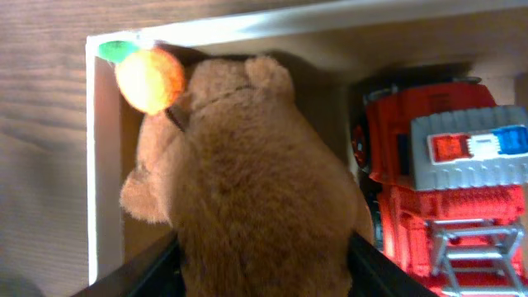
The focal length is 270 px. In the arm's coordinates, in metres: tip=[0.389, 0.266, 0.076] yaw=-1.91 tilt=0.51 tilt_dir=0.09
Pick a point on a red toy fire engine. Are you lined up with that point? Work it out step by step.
Red toy fire engine: pixel (445, 190)
Going straight down, the gripper lands at: (260, 245)
Gap right in the picture ≈ 0.068 m
Gap up in the picture ≈ 0.018 m
Picture right, in the arm's axes = (cos(yaw), sin(yaw)) = (cos(-1.91), sin(-1.91)) = (-0.333, -0.943)
Picture up, in the arm's axes = (-sin(yaw), cos(yaw)) = (0.943, -0.333)
Move = gap right · picture right + gap up · picture up = 0.068 · (-0.333, -0.943) + 0.018 · (0.943, -0.333) = (-0.006, -0.070) m
Goal = tip + move = (0.389, 0.266) + (-0.006, -0.070) = (0.383, 0.196) m
Length of the move = √((-0.006)² + (-0.070)²) = 0.070 m
Lined up (within 0.02 m)? 0.070 ≥ 0.02, so no
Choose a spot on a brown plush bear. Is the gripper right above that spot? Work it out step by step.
Brown plush bear: pixel (247, 181)
Going straight down, the gripper lands at: (260, 245)
Gap right in the picture ≈ -0.001 m
Gap up in the picture ≈ 0.023 m
Picture right, in the arm's axes = (cos(yaw), sin(yaw)) = (cos(-1.91), sin(-1.91)) = (-0.333, -0.943)
Picture up, in the arm's axes = (-sin(yaw), cos(yaw)) = (0.943, -0.333)
Move = gap right · picture right + gap up · picture up = -0.001 · (-0.333, -0.943) + 0.023 · (0.943, -0.333) = (0.022, -0.007) m
Goal = tip + move = (0.389, 0.266) + (0.022, -0.007) = (0.411, 0.259) m
Length of the move = √(0.022² + (-0.007)²) = 0.023 m
Lined up (within 0.02 m)? 0.023 ≥ 0.02, so no
